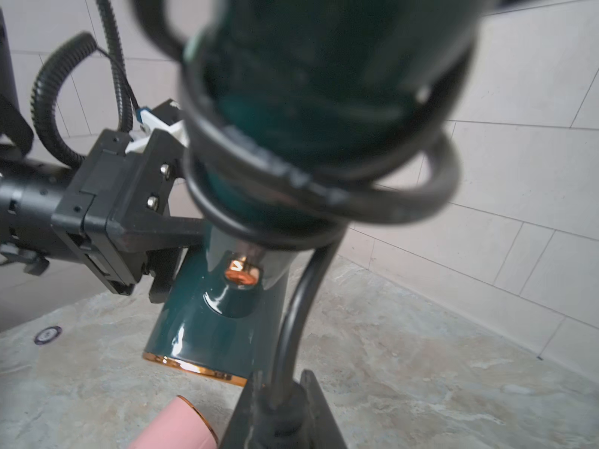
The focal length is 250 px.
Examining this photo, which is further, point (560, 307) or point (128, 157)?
point (560, 307)

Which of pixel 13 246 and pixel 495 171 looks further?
pixel 495 171

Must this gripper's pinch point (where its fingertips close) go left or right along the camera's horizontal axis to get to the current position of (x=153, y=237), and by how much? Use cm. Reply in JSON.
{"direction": "left", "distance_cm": 7.7}

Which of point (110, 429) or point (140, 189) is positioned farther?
point (110, 429)

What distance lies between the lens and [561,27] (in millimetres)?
371

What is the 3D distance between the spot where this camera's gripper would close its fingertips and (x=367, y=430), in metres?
0.327

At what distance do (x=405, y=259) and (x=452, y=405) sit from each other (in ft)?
0.956

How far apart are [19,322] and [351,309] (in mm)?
739

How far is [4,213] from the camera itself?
138 millimetres

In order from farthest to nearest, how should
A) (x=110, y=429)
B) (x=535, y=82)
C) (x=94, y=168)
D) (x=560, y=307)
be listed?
1. (x=560, y=307)
2. (x=535, y=82)
3. (x=110, y=429)
4. (x=94, y=168)

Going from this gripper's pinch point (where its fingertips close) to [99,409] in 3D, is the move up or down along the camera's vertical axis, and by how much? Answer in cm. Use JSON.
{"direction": "down", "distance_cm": 19.5}

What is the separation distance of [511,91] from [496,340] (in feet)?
1.257

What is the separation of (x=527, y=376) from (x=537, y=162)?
1.012ft

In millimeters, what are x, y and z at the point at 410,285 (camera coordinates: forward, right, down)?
(611, 259, 136)

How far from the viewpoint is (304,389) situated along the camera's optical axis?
78 millimetres

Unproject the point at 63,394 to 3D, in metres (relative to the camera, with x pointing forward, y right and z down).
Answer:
(0.345, -0.364, 0.243)

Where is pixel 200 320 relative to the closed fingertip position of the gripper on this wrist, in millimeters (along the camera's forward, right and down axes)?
(45, -50, -5)

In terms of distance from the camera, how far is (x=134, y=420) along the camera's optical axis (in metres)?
0.321

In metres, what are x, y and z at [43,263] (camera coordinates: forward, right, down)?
(0.159, -0.177, 0.025)

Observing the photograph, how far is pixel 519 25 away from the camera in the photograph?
0.394m

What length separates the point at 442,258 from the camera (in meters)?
0.550

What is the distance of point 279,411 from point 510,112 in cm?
52.6

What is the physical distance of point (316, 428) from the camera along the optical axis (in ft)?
0.207

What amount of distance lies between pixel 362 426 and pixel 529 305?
0.363 m

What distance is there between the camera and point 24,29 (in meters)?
0.423

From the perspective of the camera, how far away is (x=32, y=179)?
0.465 feet

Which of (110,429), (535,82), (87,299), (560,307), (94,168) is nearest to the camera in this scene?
(94,168)
